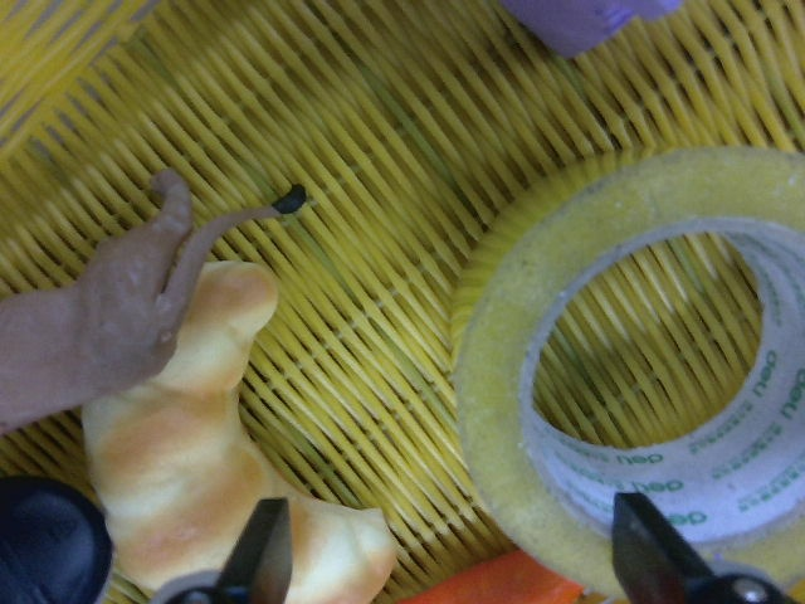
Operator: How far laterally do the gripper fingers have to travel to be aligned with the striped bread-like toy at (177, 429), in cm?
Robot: My estimate is 7.3 cm left.
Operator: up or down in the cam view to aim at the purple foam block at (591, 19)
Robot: I'd say up.
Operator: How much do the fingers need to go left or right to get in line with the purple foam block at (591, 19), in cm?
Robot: 3.0 cm right, more or less.
